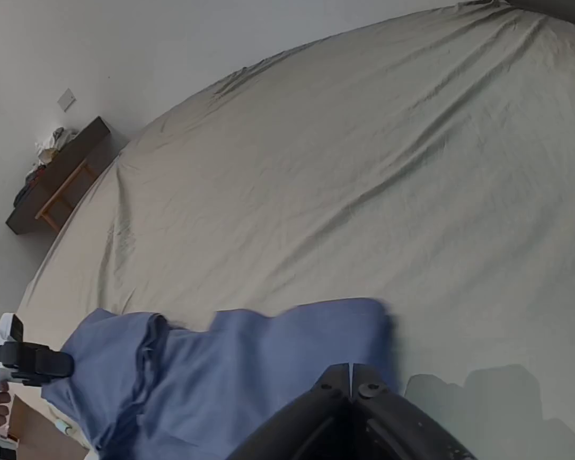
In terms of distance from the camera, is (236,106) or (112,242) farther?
(236,106)

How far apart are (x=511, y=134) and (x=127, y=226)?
2.397 feet

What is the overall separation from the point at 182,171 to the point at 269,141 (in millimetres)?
248

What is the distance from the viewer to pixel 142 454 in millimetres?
226

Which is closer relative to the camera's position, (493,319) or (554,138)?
(493,319)

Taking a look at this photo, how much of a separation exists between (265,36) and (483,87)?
1153 millimetres

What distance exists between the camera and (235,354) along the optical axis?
23.7 cm

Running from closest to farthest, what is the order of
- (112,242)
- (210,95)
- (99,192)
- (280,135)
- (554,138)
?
(554,138), (280,135), (112,242), (99,192), (210,95)

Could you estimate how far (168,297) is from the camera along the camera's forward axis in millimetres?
383

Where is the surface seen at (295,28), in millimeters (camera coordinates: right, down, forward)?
(-9, -902, 1175)

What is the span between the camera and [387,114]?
0.436 m

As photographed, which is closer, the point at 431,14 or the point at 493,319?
the point at 493,319

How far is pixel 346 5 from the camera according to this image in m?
1.053

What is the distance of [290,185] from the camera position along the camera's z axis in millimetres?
415

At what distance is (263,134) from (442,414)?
56.5 cm

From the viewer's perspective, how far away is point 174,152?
84.2 centimetres

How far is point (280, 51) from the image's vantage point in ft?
4.133

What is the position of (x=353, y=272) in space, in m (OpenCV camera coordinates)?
(0.060, 0.039, 0.268)

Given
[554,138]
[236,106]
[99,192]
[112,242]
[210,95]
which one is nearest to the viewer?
[554,138]

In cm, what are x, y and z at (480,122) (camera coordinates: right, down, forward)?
(24.8, -14.8, 32.5)

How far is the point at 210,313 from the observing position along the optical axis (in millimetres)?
323

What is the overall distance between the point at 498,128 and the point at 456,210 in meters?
0.159

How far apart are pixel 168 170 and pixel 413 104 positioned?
1.985 feet
